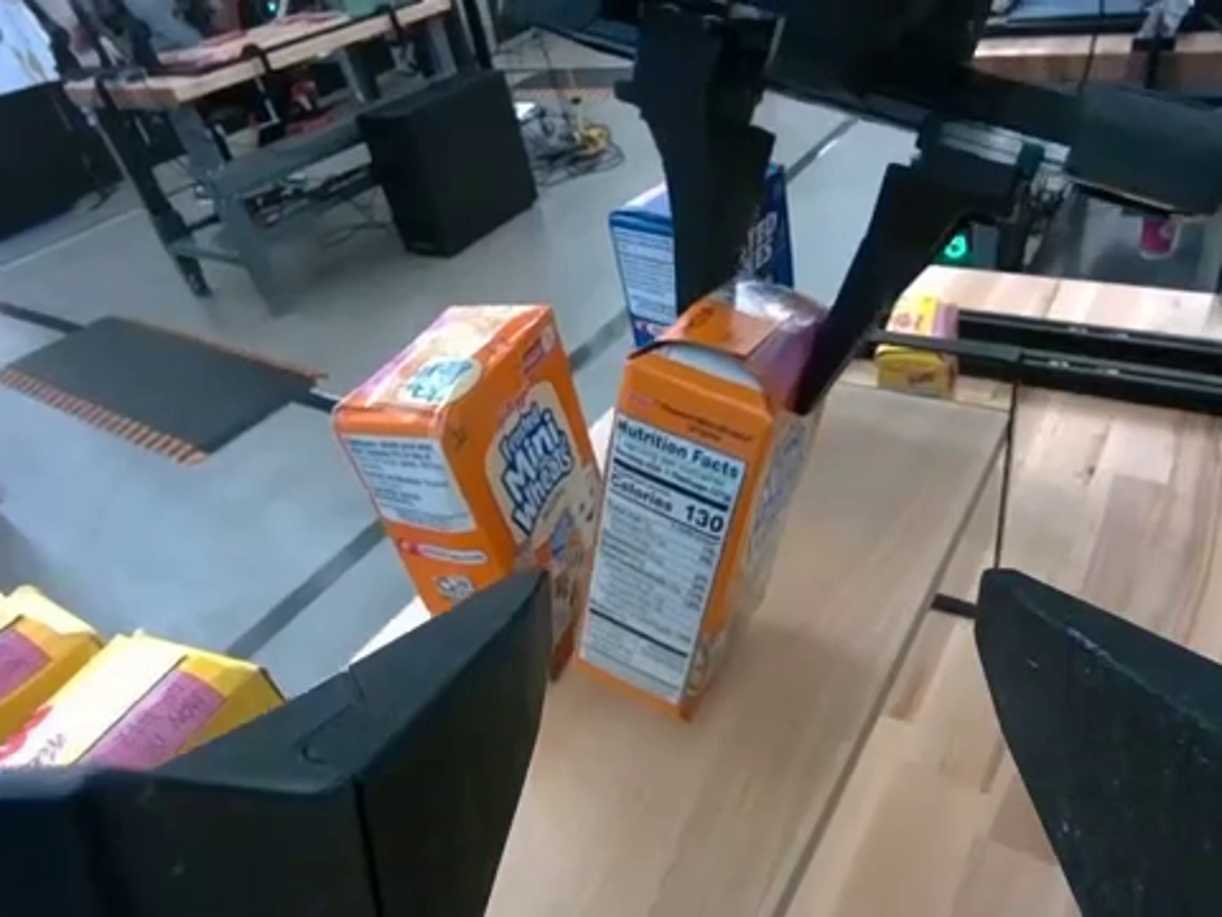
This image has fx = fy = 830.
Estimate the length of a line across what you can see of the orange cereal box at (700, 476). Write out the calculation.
Real size ≈ 13.1 cm
Endpoints: (645, 697), (749, 282)
Size in pixels = √((749 - 645)² + (697 - 282)²) = 428 px
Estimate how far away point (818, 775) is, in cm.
26.2
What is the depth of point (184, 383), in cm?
278.1
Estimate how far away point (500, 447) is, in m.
0.263
